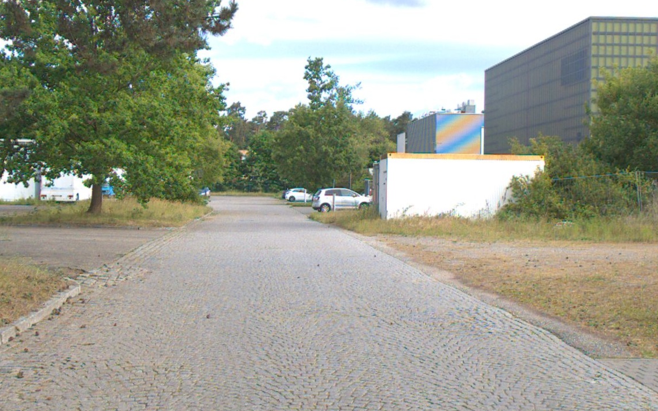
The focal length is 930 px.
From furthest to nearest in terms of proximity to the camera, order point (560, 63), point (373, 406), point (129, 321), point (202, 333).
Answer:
point (560, 63), point (129, 321), point (202, 333), point (373, 406)

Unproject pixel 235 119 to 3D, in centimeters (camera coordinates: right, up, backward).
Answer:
(-369, 323, -3665)

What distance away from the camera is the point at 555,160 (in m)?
38.5

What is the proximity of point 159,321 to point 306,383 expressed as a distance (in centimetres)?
385

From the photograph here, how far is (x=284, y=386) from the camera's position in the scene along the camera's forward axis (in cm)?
727

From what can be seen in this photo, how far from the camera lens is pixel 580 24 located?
173 feet

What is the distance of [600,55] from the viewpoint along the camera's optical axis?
51.2 m

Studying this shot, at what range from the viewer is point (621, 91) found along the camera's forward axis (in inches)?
1606

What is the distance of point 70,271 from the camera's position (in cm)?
1553

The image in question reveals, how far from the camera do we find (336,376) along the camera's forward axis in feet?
25.2

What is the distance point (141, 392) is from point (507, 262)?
1424cm

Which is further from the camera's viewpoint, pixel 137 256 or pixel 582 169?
pixel 582 169

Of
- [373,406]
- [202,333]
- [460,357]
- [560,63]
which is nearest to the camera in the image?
[373,406]

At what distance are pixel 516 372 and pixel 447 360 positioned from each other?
71 centimetres

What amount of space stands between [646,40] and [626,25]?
1.36 metres

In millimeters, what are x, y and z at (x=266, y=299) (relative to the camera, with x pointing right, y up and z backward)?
(-872, -1245, -12972)

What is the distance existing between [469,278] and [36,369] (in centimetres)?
997

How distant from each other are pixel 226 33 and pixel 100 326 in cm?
813

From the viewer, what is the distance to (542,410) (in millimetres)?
6663

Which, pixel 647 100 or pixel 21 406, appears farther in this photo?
pixel 647 100

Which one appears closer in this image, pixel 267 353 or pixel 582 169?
pixel 267 353

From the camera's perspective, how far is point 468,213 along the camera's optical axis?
119ft

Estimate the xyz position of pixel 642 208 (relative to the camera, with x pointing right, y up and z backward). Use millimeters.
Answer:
(11355, -104, -34586)
